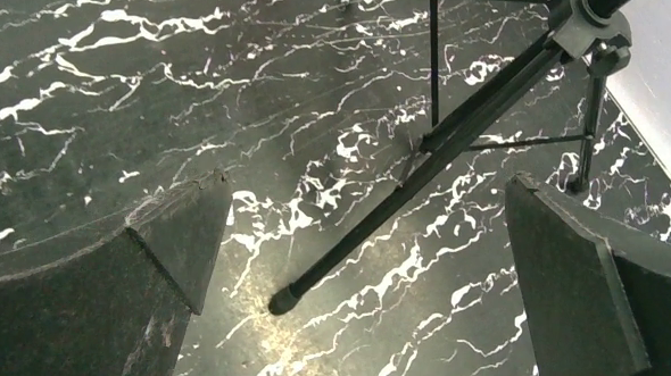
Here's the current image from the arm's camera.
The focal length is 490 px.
Figure out the distance from the fingertips to the tall black tripod. Round it. Answer in a sentence.
Answer:
Distance is 0.21m.
Which way to the tripod leg @ (283,301) from the tool tip, left or right? Tell me briefly.
Answer:
Should be left.
How far in the gripper's pointing direction does the tripod leg @ (283,301) lie beyond the fingertips? Round it. Answer in a sentence.
Answer:
I'd say 0.07m.
